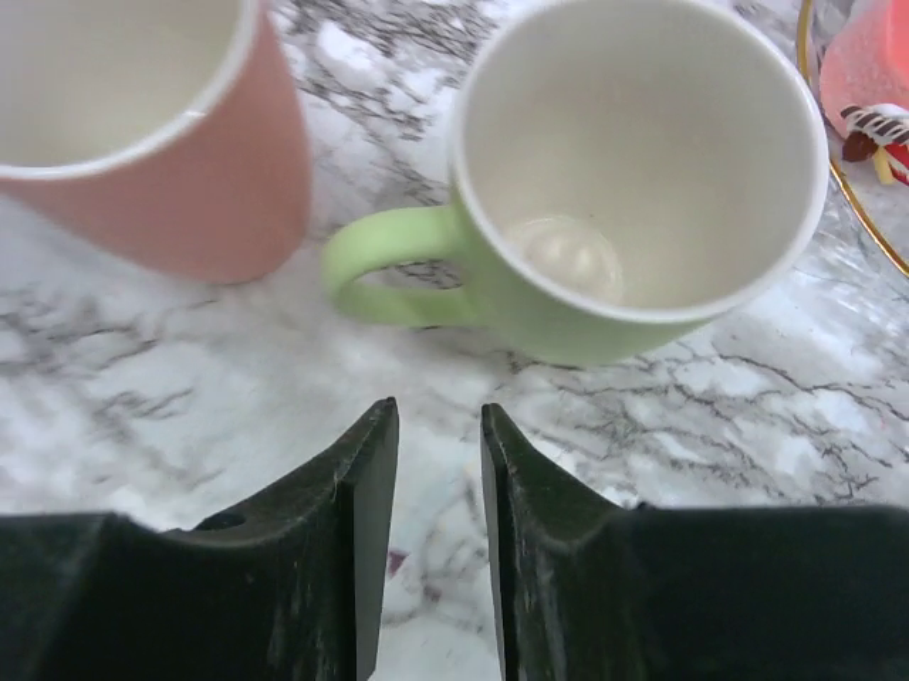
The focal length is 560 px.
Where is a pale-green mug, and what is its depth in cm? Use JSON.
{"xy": [639, 141], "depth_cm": 16.4}
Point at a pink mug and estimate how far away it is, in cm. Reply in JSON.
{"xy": [213, 180], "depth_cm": 13.6}
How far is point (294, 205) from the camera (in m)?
0.184
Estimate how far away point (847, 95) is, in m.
0.214
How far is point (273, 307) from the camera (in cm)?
21.2
